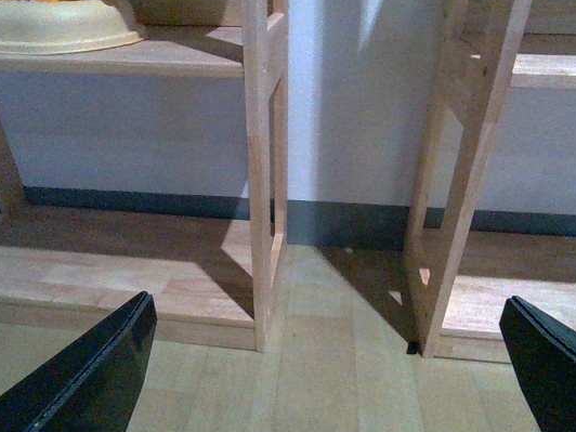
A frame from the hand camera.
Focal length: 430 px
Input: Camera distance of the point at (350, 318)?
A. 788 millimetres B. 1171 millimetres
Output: A. 788 millimetres
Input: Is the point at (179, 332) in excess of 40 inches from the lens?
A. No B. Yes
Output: A. No
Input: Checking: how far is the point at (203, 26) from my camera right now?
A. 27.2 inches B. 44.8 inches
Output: A. 27.2 inches
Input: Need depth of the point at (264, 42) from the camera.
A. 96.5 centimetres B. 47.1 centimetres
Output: B. 47.1 centimetres
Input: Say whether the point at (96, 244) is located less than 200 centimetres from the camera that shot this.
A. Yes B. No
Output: A. Yes
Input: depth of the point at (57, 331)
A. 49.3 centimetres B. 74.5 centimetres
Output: B. 74.5 centimetres
